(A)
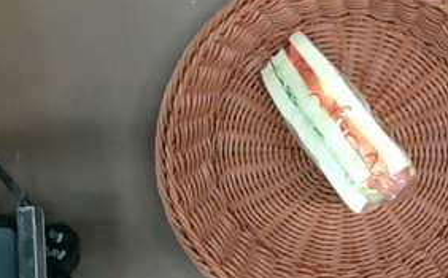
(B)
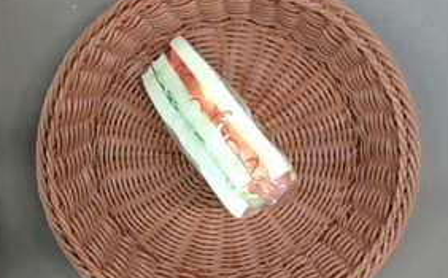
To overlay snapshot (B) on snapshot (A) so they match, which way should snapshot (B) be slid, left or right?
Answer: Right
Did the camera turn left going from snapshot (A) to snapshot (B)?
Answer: No
